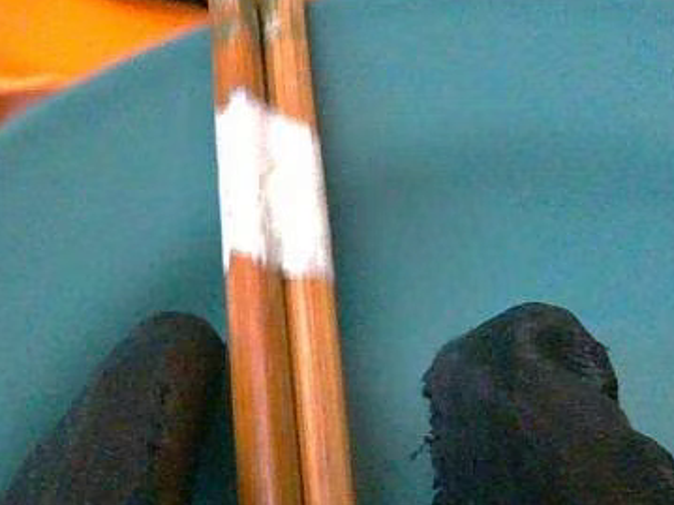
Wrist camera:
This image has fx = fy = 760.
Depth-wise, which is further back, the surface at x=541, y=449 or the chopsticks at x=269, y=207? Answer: The chopsticks at x=269, y=207, it's more distant.
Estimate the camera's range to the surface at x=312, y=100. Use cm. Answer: 11.3 cm or so.
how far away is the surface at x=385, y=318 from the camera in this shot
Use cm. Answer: Roughly 11.2 cm from the viewpoint.
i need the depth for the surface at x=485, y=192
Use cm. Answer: Looks like 12.3 cm.
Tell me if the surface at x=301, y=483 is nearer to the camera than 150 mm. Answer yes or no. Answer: yes
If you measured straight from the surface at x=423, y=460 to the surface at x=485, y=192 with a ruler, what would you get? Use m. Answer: I get 0.044 m.
